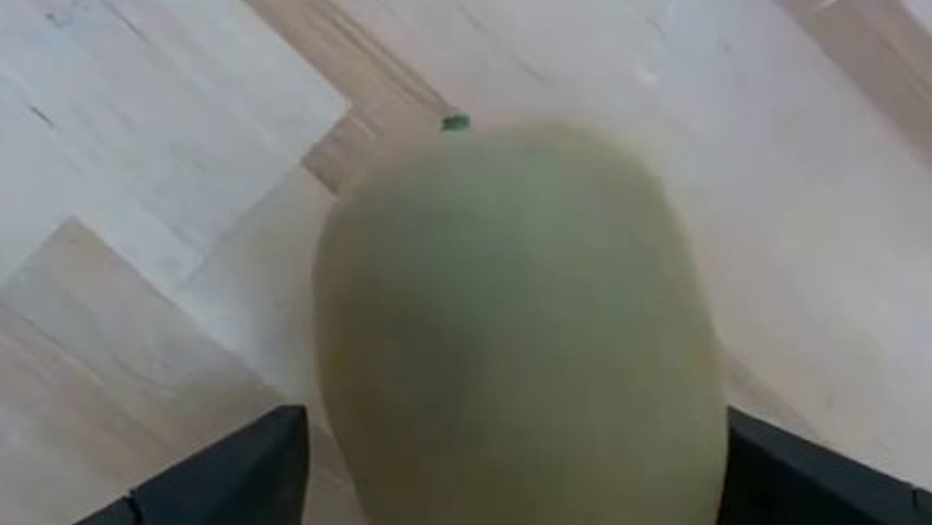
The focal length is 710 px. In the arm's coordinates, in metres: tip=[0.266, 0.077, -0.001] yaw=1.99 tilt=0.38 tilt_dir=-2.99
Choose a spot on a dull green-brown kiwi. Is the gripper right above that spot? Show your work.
Dull green-brown kiwi: pixel (519, 367)
Going straight down, the gripper lands at: (518, 441)
Gap right in the image ~ -0.006 m
Gap up in the image ~ 0.014 m
Image right, in the arm's axes = (cos(yaw), sin(yaw)) = (cos(1.99), sin(1.99)) = (-0.407, 0.913)
Image up, in the arm's axes = (-sin(yaw), cos(yaw)) = (-0.913, -0.407)
Move = gap right * image right + gap up * image up = -0.006 * (-0.407, 0.913) + 0.014 * (-0.913, -0.407) = (-0.010, -0.011) m
New position = tip + move = (0.266, 0.077) + (-0.010, -0.011) = (0.256, 0.066) m
Length of the move = sqrt((-0.010)**2 + (-0.011)**2) = 0.015 m
Lined up (within 0.02 m)? 0.015 < 0.02, so yes
